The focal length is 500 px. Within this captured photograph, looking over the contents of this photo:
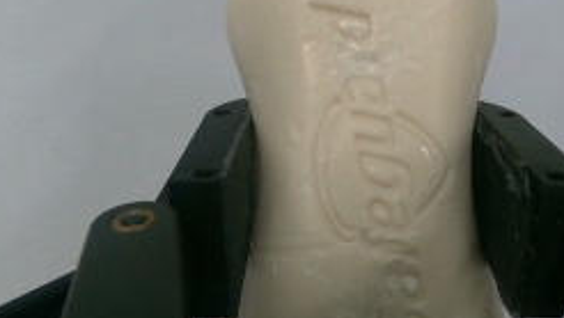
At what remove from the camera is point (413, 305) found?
0.256ft

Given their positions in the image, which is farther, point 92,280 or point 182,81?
point 182,81

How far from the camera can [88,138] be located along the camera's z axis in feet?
0.57

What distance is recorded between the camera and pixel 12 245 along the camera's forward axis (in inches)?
6.65

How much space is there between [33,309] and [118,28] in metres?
0.13

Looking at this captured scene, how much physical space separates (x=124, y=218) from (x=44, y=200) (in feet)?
0.36

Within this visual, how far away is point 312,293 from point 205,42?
0.12 m

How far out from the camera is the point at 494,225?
0.269ft

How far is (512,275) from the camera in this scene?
0.07m

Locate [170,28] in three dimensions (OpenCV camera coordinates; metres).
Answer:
(-0.039, -0.047, 0.181)

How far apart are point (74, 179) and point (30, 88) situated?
3.7cm

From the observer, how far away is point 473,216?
8.8cm

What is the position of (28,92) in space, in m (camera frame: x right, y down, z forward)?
(-0.087, -0.023, 0.179)

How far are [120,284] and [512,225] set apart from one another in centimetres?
5.8

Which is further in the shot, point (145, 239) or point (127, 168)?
point (127, 168)

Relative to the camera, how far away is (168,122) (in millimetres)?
174

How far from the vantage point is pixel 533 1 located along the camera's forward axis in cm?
17.6

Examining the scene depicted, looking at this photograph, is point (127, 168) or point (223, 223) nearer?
point (223, 223)

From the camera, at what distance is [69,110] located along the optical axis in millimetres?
177

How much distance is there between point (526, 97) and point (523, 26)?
1.09 inches

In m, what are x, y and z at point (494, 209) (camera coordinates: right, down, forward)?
(0.036, 0.009, 0.082)
